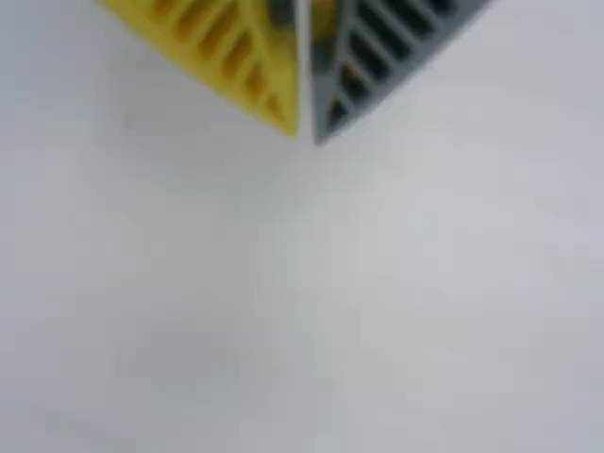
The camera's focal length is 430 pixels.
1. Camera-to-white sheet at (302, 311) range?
0.202 meters.
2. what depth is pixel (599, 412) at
0.193 meters.
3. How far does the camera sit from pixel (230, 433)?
0.176 meters.
